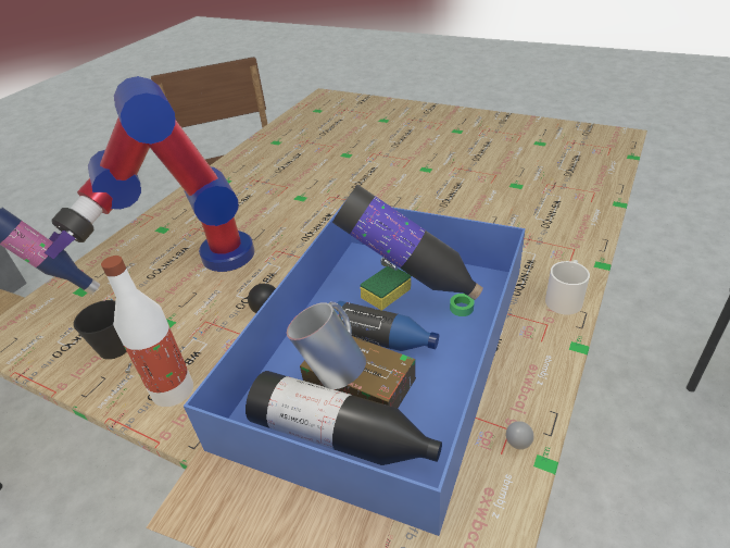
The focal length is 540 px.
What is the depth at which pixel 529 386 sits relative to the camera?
3.110 ft

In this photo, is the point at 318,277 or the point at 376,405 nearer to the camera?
the point at 376,405

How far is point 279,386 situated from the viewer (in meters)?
0.873

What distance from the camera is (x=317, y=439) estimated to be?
84.0 cm

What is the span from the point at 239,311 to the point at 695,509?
4.561 ft

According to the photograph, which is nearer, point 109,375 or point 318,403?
point 318,403

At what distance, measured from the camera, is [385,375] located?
91.6 cm

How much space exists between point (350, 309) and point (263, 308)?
163mm

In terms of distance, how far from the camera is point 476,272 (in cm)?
118.7

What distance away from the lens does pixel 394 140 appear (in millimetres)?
1714

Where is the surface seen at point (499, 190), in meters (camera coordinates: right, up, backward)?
(0.357, 0.221, -1.443)

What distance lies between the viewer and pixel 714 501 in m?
1.544

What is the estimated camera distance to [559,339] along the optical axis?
3.364ft

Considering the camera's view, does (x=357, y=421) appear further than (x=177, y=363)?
No

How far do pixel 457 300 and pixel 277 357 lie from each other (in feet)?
1.240

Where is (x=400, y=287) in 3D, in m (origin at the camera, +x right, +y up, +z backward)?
(0.068, -0.026, -1.043)

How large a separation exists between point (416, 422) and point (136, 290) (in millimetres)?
497

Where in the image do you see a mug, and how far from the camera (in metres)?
[327,345], 0.824 metres

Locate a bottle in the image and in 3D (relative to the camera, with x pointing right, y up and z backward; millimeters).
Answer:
[148,338], at (-345, -103, -873)
